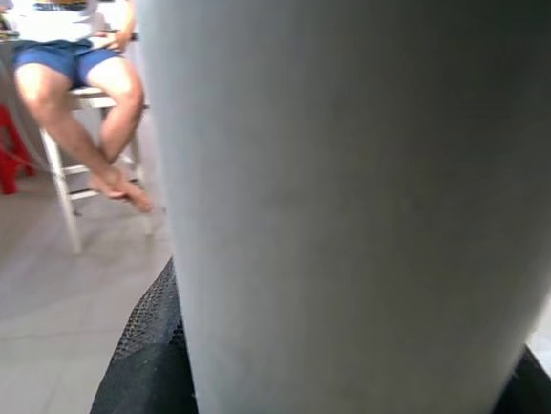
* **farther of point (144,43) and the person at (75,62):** The person at (75,62).
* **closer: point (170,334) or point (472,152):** Point (472,152).
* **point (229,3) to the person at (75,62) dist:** 1236mm.
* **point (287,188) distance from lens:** 46mm.
